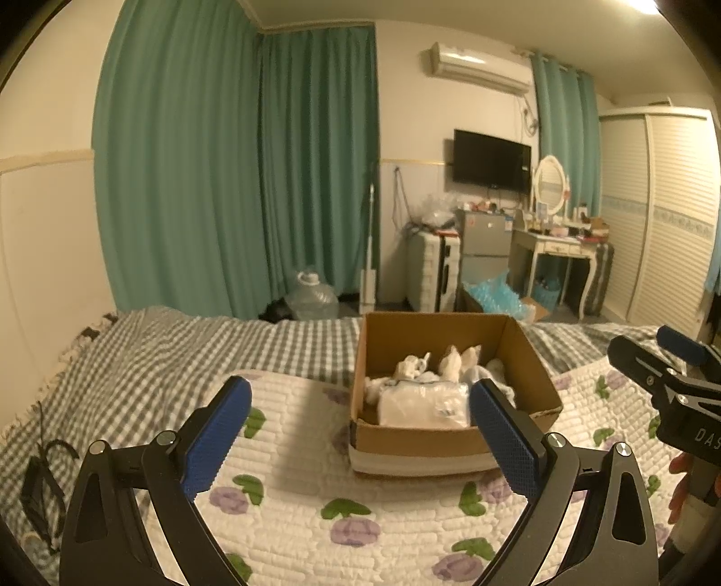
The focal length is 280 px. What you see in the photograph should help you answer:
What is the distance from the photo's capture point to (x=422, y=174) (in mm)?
1914

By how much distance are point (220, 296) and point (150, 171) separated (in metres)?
0.797

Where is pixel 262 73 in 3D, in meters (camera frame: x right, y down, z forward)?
(-0.750, -1.793, 1.526)

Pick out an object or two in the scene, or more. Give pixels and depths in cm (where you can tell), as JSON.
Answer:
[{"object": "open cardboard box", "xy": [444, 439], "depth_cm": 21.1}, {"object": "white wrapped pack", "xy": [422, 405], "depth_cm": 22.8}, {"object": "grey checked sheet", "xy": [158, 351], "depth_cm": 40.1}, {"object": "black cable", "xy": [41, 469]}]

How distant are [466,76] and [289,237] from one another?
1.971 metres

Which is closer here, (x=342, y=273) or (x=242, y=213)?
(x=242, y=213)

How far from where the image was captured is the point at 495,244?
5.685ft

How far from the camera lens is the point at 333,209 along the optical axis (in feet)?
6.706

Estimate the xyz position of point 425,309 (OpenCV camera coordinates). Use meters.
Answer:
(0.468, 0.049, 1.901)

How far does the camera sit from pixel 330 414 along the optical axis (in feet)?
1.112

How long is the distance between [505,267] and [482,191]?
0.644 m

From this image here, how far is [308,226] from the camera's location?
211.5 centimetres

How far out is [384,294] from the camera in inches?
89.74

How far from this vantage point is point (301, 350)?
1.547 feet

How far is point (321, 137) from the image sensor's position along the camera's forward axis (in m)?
1.850

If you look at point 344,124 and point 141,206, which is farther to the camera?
point 344,124

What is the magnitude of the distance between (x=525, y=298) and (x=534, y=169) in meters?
1.135

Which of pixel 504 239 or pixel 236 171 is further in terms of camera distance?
pixel 504 239
